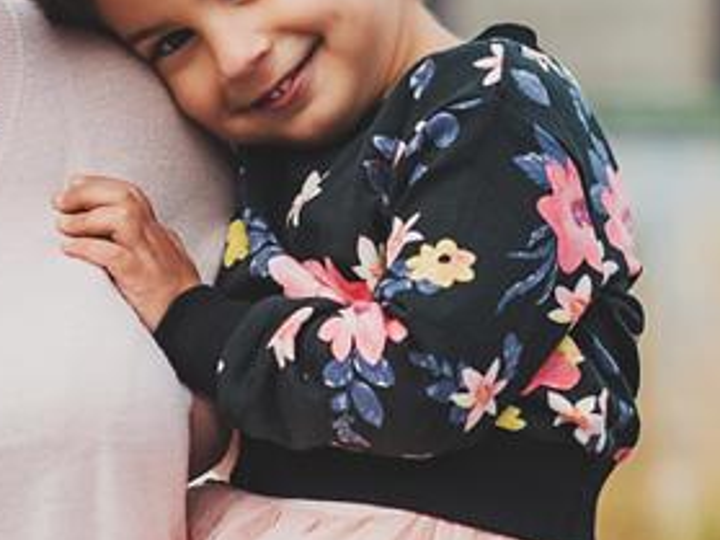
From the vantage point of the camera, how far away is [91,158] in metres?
1.75

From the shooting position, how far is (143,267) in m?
1.69

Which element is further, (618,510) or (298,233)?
(618,510)

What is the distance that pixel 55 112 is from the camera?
1.76 m

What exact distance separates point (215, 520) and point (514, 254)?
0.30 m

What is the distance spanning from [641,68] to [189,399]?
48.4 meters

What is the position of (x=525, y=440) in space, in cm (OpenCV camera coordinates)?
(11, 11, 163)

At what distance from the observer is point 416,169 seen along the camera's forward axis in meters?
1.63

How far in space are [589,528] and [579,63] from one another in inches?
1778

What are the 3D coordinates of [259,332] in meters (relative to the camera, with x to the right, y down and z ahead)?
(-0.07, 0.04, 1.63)

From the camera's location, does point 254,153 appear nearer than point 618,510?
Yes

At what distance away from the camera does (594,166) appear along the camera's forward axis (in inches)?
66.1

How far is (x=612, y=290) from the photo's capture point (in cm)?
170

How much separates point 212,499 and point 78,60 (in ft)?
1.11

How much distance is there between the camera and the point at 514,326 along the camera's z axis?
5.16 ft

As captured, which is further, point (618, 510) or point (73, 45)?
point (618, 510)

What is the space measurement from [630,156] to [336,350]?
1257cm

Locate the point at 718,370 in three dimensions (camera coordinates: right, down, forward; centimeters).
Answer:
(65, 18, 441)

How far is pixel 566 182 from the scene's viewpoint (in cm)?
163

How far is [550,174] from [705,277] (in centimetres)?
283

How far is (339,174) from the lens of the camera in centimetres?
170
